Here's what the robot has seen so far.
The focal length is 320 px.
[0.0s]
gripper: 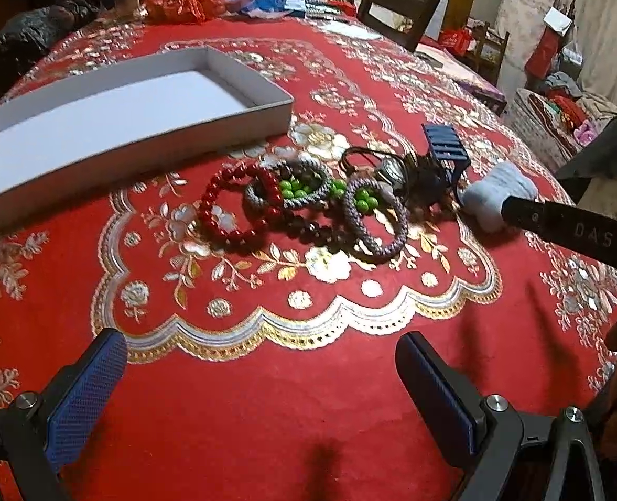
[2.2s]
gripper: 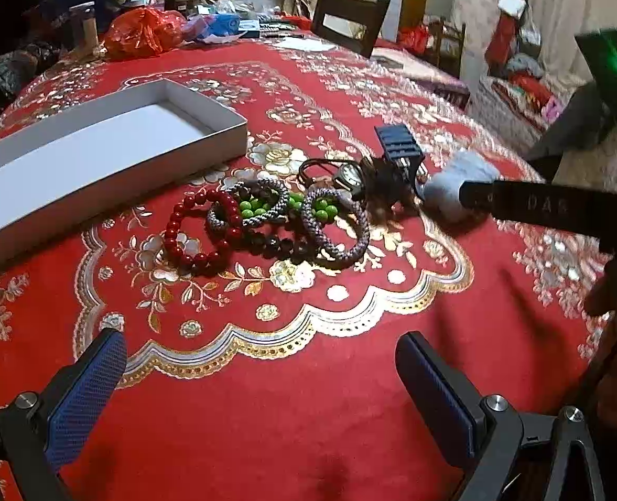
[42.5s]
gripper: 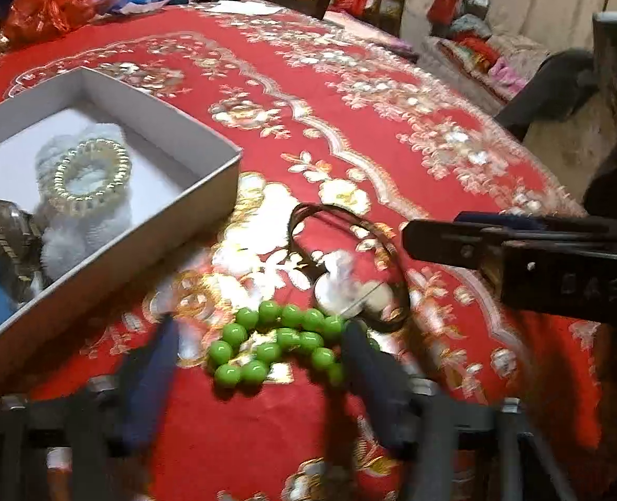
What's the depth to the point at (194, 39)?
In camera coordinates, the point at (194, 39) has a depth of 35.2 centimetres.
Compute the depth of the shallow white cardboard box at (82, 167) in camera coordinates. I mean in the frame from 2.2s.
The range from the camera to the shallow white cardboard box at (82, 167) is 26.3 centimetres.
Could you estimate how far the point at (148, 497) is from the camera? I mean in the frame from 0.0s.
The point at (148, 497) lies at roughly 9.9 centimetres from the camera.
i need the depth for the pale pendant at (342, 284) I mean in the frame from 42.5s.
Judging by eye, the pale pendant at (342, 284) is 14.6 centimetres from the camera.
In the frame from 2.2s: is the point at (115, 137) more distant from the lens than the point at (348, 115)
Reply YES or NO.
NO
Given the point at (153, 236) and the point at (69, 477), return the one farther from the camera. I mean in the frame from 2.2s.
Measured from the camera, the farther of the point at (153, 236) and the point at (69, 477) is the point at (153, 236).
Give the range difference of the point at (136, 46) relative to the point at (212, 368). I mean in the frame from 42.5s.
The point at (136, 46) is farther from the camera than the point at (212, 368) by 20.5 centimetres.
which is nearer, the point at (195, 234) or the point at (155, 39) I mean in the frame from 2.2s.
In the depth comparison of the point at (195, 234) and the point at (155, 39), the closer one is the point at (195, 234).
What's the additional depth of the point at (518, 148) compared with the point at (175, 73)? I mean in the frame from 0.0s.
The depth of the point at (518, 148) minus the depth of the point at (175, 73) comes out to 6.1 centimetres.
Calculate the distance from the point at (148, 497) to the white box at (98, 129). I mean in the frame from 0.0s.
The vector from the point at (148, 497) to the white box at (98, 129) has a length of 31.1 centimetres.
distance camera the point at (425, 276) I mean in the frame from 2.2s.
The distance from the camera to the point at (425, 276) is 22.1 centimetres.
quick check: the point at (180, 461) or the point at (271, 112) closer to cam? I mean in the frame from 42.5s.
When the point at (180, 461) and the point at (271, 112) are compared by distance to the camera, the closer is the point at (180, 461).
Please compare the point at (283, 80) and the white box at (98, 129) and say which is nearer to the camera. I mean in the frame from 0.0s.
Between the point at (283, 80) and the white box at (98, 129), the one more in the foreground is the white box at (98, 129).
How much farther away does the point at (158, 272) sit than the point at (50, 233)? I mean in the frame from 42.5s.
The depth of the point at (158, 272) minus the depth of the point at (50, 233) comes out to 3.5 centimetres.
